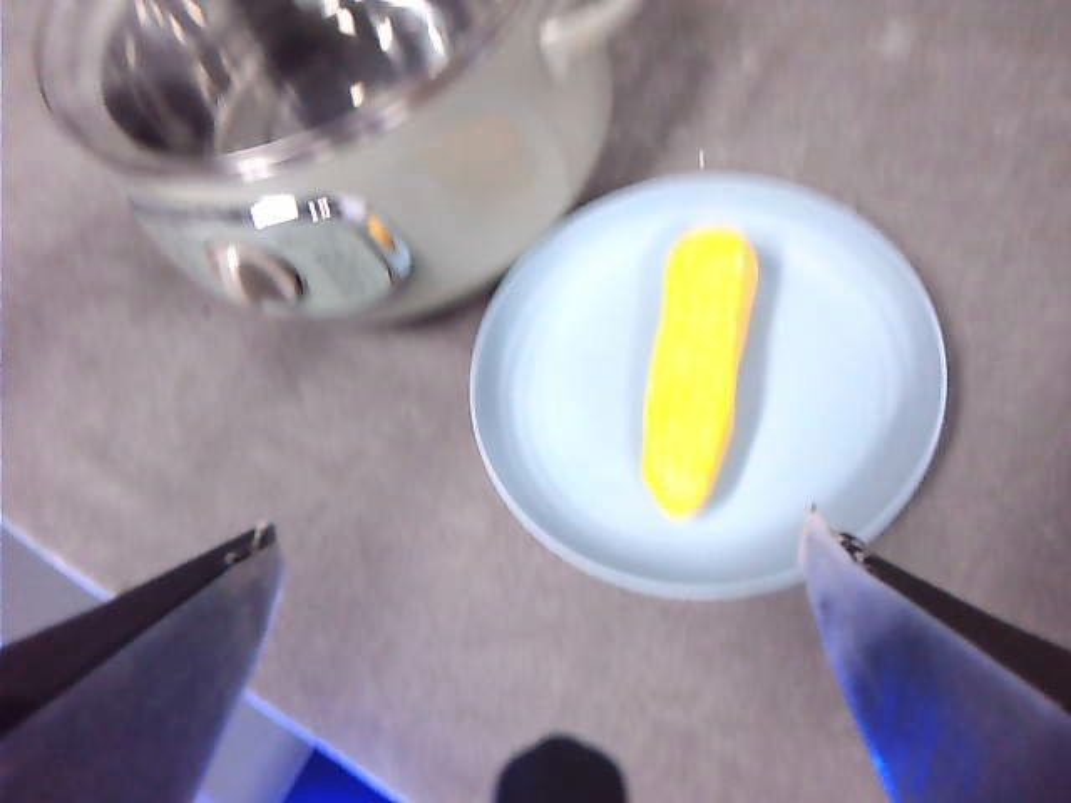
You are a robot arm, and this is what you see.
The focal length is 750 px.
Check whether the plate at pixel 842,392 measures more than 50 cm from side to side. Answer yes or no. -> no
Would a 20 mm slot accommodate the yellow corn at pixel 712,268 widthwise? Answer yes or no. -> no
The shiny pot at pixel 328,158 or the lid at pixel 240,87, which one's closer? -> the shiny pot
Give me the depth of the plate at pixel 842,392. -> approximately 32.9 cm
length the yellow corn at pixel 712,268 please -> approximately 12.8 cm
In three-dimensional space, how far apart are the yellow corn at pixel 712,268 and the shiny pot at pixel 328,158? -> approximately 16.2 cm
